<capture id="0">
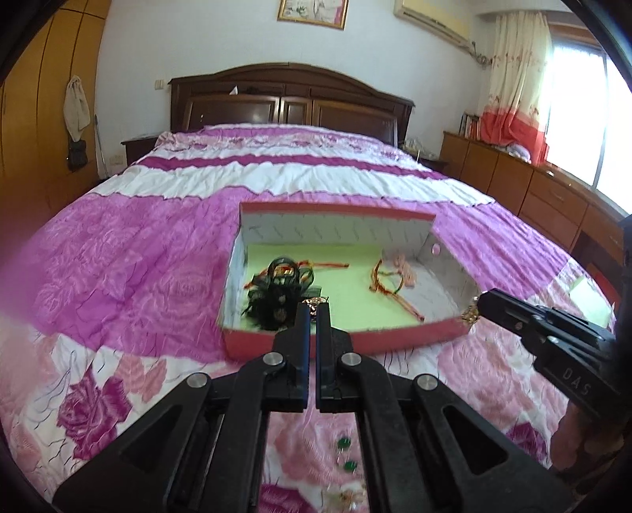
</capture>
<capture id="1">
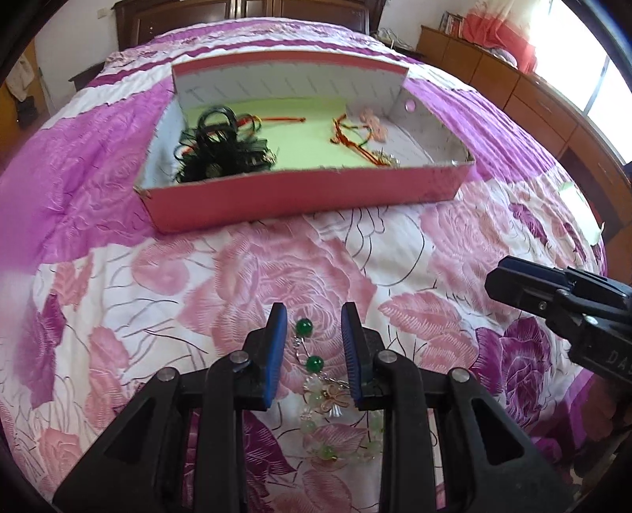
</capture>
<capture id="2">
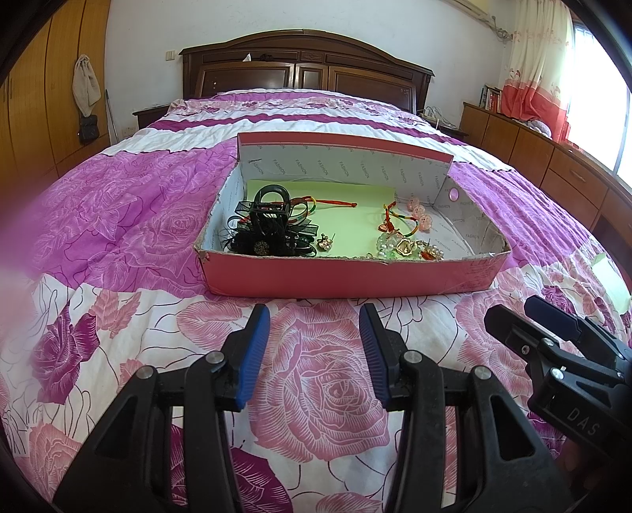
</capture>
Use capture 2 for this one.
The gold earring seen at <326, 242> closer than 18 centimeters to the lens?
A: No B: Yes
A
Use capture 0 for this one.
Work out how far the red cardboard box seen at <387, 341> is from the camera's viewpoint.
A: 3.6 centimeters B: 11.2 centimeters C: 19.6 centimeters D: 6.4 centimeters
C
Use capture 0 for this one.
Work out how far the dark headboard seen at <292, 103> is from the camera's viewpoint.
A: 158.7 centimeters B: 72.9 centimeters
A
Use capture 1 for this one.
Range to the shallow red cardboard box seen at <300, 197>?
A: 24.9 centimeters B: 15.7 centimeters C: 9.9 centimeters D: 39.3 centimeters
B
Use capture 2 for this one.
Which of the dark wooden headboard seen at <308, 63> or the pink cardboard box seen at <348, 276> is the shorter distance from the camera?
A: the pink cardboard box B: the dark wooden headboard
A
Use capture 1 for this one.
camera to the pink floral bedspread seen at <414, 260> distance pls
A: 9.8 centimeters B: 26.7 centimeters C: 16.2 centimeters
C
